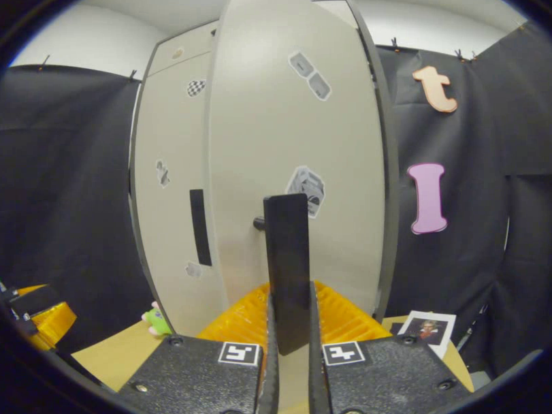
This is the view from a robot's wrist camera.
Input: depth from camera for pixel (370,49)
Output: 24.3 centimetres.
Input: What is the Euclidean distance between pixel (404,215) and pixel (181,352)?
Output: 88.5 centimetres.
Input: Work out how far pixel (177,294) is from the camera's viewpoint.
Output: 43.7 centimetres.
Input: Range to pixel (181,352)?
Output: 6.0 centimetres.
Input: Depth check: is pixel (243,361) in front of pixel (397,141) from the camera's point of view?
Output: Yes.
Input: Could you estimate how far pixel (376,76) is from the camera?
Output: 25.1 centimetres.
